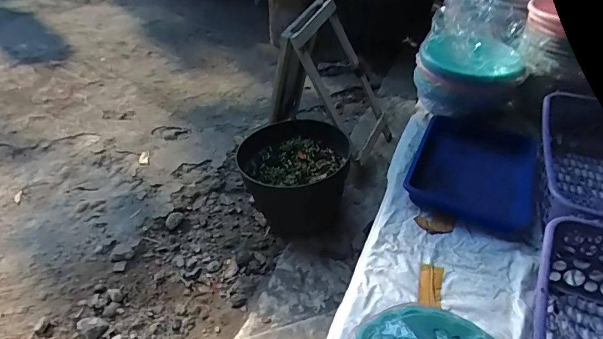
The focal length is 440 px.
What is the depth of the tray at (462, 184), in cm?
104.2
